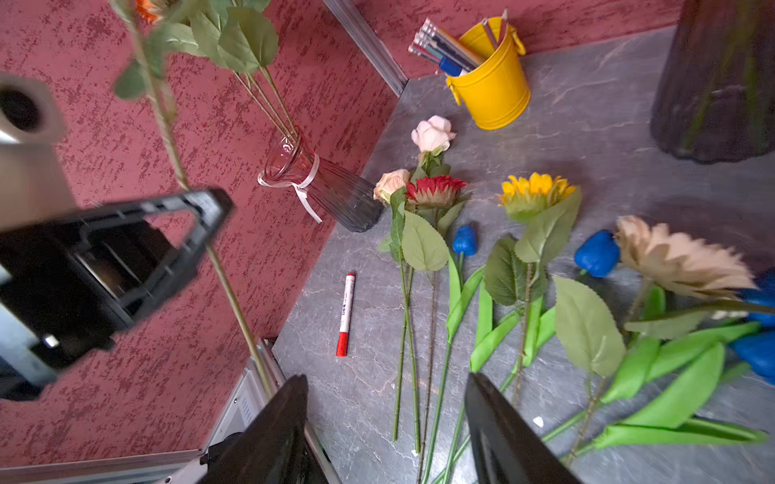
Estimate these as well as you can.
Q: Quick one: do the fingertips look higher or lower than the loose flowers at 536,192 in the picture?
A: The fingertips are lower in the picture.
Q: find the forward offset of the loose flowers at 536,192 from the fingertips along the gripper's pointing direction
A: Ignoring sideways offset, the loose flowers at 536,192 is ahead of the fingertips along the approach axis by 23.6 centimetres.
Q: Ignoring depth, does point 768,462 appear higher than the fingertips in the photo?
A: No.
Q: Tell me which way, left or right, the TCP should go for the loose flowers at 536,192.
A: Measured against the claw, the loose flowers at 536,192 lies right.
